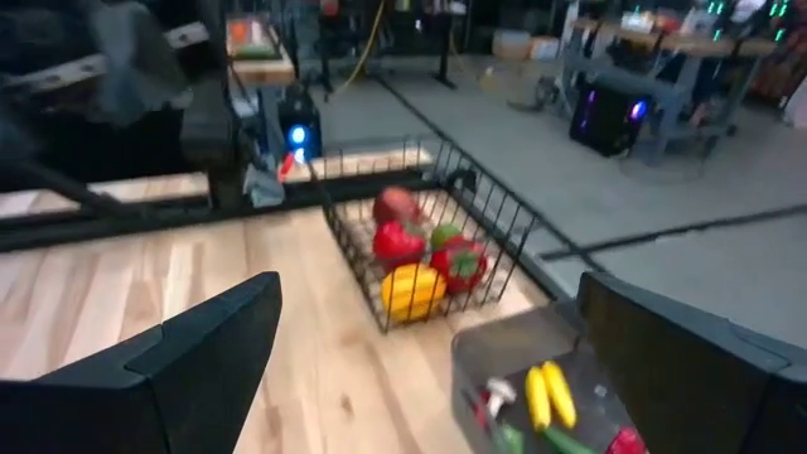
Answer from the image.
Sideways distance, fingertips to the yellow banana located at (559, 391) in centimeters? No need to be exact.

14 centimeters to the right

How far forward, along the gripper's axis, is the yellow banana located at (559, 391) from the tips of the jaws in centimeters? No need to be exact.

Roughly 21 centimeters

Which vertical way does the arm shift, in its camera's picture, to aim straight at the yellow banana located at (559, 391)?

Down

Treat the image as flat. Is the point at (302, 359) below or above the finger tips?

Below

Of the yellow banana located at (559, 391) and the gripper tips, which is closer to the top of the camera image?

The gripper tips

